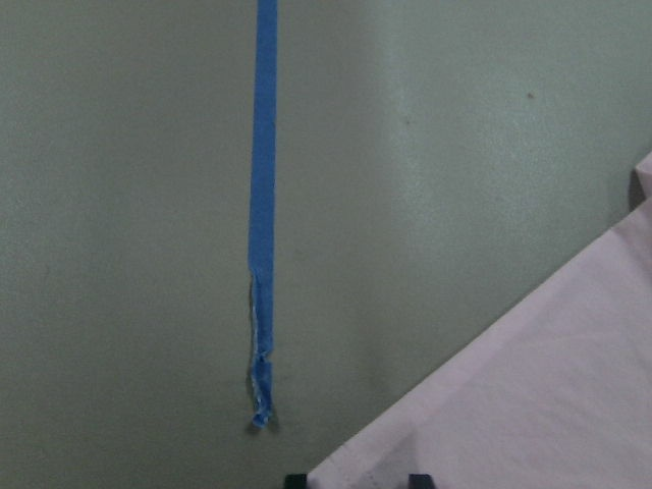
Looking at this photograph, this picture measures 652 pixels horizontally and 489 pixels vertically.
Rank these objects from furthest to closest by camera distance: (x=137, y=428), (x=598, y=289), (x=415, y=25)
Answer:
1. (x=415, y=25)
2. (x=598, y=289)
3. (x=137, y=428)

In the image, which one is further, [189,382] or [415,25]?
[415,25]

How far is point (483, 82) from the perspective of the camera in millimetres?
220

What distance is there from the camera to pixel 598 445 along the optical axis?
0.534ft

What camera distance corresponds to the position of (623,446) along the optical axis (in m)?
0.163

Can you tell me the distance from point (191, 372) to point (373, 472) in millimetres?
71

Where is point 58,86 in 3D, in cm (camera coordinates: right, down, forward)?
(-12.1, -7.3, 21.3)

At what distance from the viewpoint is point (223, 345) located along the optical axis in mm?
172

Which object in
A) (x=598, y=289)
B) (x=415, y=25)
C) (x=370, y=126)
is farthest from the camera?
(x=415, y=25)

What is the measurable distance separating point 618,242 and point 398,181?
0.091 metres

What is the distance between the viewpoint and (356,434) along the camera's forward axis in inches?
6.34

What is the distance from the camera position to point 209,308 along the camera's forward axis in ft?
0.581

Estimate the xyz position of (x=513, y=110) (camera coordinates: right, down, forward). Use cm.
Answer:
(8.5, -6.2, 21.4)

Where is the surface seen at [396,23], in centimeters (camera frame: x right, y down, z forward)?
(3.4, -10.9, 23.1)

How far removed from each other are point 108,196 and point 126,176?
11 mm

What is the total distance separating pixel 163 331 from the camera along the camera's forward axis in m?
0.173

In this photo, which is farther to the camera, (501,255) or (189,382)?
(501,255)

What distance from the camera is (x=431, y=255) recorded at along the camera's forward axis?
0.187 meters

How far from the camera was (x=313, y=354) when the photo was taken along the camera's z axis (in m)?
0.172

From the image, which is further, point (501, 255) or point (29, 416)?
point (501, 255)

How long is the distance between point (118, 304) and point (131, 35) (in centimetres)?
13.2

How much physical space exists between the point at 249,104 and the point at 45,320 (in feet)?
0.393
